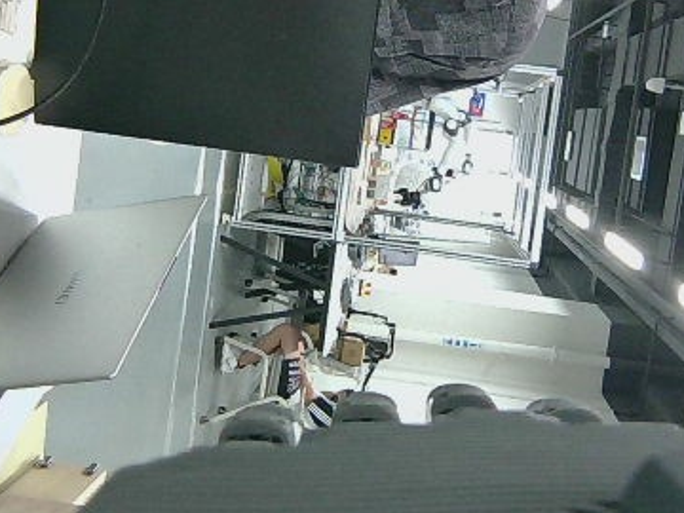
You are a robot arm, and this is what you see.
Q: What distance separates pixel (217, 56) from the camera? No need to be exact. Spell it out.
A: Seventy-eight centimetres.
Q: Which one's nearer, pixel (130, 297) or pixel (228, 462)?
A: Pixel (228, 462).
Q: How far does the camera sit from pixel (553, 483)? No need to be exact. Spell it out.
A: Nine centimetres.
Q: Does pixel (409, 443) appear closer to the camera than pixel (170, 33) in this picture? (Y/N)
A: Y.
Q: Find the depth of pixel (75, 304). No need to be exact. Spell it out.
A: Eighty-nine centimetres.
